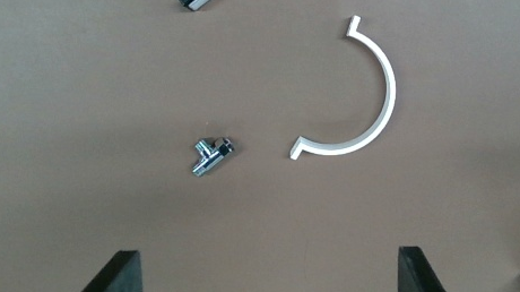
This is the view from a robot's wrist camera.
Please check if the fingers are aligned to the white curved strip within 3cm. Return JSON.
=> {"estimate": false}
